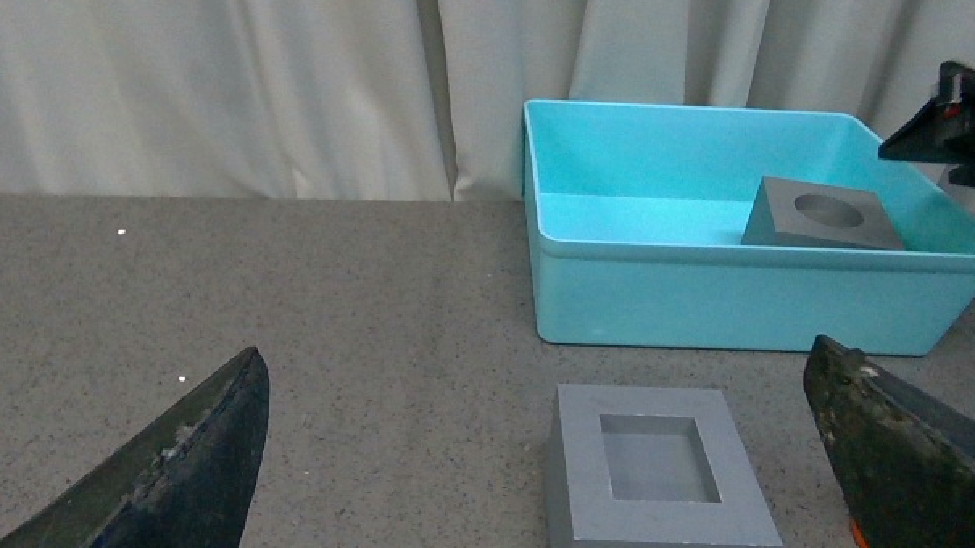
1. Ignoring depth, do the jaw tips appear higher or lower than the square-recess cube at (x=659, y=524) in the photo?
Higher
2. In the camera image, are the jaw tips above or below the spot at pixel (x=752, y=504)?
Above
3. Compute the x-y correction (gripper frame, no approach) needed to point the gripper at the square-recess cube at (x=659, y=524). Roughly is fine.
Right by 3 in and down by 7 in
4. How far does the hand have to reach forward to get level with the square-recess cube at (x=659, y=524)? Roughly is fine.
Roughly 4 in
